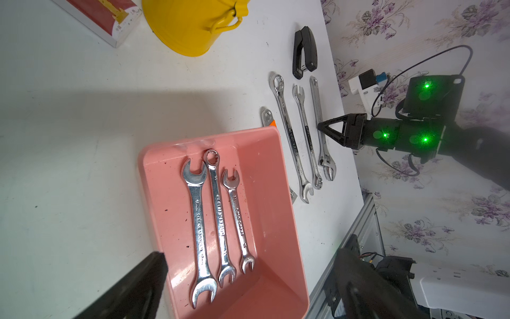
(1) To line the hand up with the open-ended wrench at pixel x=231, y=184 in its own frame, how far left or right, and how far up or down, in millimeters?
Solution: 32 millimeters to the left, then 64 millimeters down
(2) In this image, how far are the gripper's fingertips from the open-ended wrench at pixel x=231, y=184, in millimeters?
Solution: about 171 millimeters
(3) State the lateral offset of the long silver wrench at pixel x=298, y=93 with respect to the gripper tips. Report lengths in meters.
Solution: 0.107 meters to the right
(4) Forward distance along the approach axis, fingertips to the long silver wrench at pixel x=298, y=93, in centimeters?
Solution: about 37.2 centimeters
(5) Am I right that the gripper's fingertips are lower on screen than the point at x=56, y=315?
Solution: no
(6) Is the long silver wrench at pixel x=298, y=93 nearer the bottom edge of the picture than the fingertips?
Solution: no
